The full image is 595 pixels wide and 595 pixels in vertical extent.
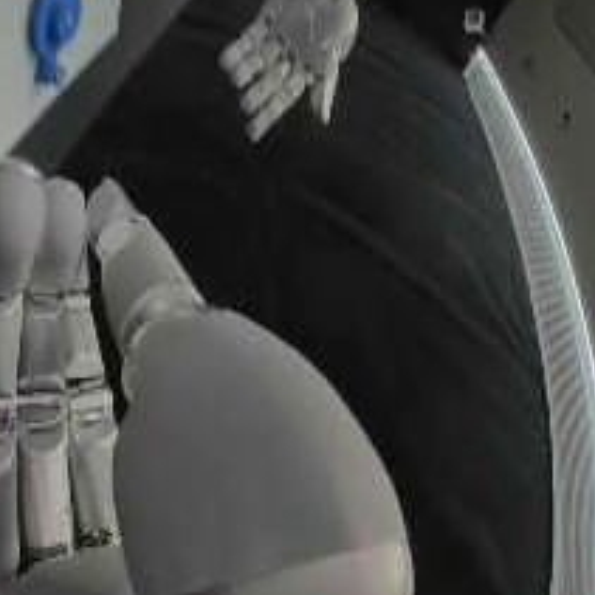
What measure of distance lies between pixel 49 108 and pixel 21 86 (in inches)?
2.86

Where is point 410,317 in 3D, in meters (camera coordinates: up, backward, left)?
(-0.047, -1.279, -0.373)

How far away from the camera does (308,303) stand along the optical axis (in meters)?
1.035

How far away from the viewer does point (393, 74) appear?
83.81 inches

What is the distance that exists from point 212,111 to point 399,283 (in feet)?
2.453

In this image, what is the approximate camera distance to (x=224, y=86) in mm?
1229

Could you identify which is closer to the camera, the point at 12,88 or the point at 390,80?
the point at 12,88

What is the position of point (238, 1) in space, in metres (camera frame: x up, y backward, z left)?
(1.063, -1.544, 0.181)

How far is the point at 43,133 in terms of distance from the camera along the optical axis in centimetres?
31.4

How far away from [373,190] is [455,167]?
88.5 centimetres

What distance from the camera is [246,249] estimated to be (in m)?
0.987

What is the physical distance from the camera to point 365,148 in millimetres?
1563

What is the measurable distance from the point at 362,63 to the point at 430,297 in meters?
1.111

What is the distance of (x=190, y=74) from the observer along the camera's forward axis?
1172 millimetres

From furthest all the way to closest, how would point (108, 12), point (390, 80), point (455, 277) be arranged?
point (390, 80)
point (455, 277)
point (108, 12)

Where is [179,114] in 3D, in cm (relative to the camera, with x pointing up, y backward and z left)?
(44.6, -106.0, 32.7)

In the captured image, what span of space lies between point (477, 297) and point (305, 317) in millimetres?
984

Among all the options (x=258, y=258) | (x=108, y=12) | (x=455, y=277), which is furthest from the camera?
(x=455, y=277)

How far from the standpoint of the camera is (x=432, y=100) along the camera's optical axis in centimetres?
234.0

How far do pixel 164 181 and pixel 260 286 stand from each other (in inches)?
12.86

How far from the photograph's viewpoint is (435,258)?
1532 millimetres

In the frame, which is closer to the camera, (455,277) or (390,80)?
(455,277)

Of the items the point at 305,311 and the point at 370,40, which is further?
the point at 370,40
